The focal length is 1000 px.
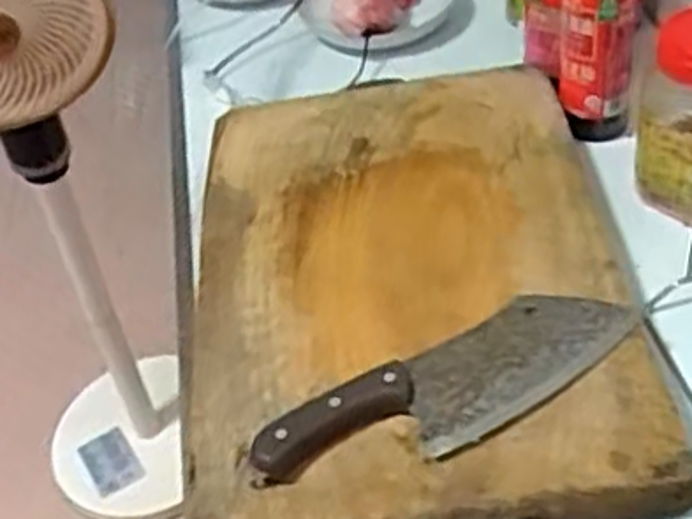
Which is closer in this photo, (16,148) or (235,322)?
(235,322)

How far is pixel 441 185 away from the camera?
0.816 metres

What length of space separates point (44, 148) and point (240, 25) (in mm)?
251

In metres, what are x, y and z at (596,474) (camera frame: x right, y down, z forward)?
(0.152, 0.130, 0.608)

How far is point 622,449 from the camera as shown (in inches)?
24.37

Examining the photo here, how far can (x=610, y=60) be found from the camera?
0.824 metres

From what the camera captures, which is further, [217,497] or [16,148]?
[16,148]

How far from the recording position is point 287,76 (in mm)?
1019

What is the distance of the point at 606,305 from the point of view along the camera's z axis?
0.697 meters

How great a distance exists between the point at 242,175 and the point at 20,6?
28.2cm

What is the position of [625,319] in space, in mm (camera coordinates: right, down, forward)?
(195, 42, 690)

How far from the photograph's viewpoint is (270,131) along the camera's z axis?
2.876 ft

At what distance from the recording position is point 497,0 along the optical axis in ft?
3.427

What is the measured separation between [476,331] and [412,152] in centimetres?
21.5

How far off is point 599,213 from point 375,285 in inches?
7.19

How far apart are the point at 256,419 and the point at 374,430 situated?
0.255 feet

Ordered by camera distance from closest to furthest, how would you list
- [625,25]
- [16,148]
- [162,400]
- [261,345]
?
[261,345] → [625,25] → [16,148] → [162,400]

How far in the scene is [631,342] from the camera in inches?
26.59

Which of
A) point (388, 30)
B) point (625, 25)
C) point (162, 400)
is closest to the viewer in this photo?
point (625, 25)

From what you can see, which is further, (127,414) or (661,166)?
(127,414)

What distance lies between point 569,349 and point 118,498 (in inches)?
40.51

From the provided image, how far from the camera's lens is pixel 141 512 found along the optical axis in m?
1.517

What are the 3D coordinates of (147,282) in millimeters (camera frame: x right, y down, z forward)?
(-423, 47, 2180)
